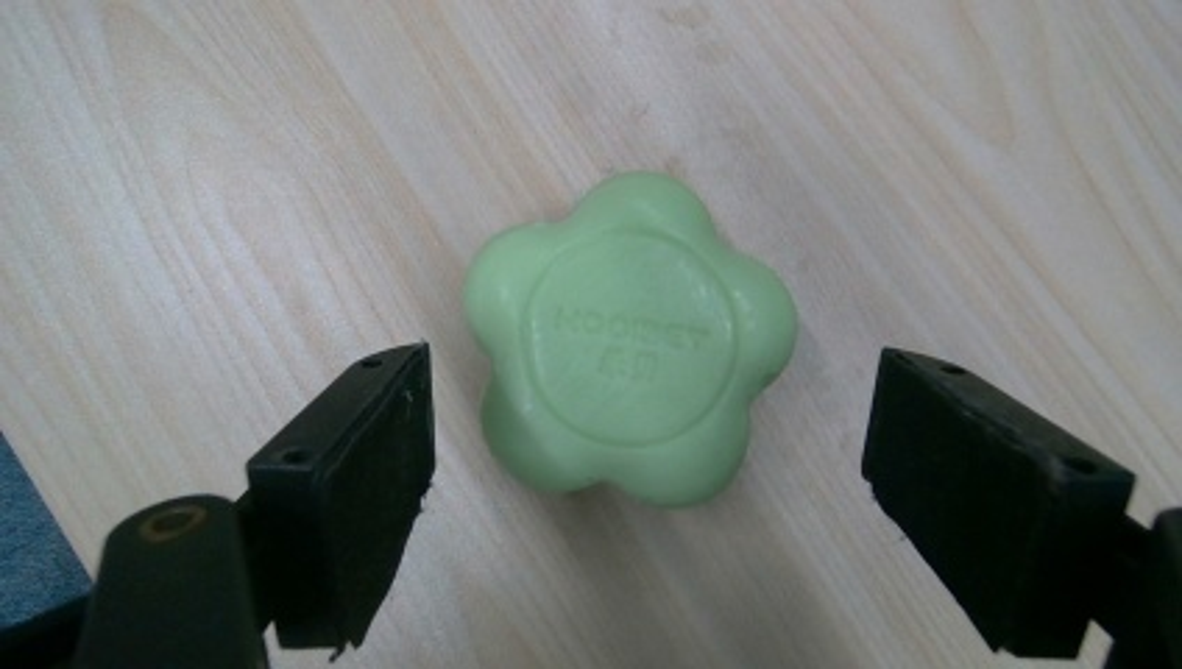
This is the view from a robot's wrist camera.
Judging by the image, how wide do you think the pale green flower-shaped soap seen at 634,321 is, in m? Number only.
0.058
